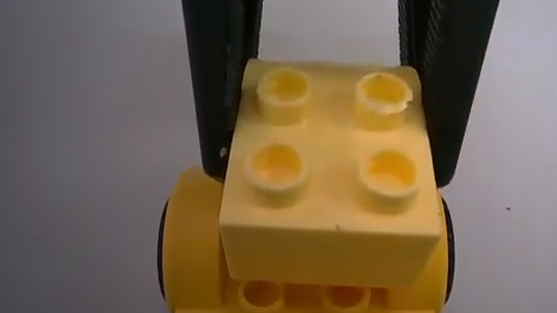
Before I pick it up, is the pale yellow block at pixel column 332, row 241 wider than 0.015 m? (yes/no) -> yes
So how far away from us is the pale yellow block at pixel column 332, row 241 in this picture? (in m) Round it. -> 0.07 m
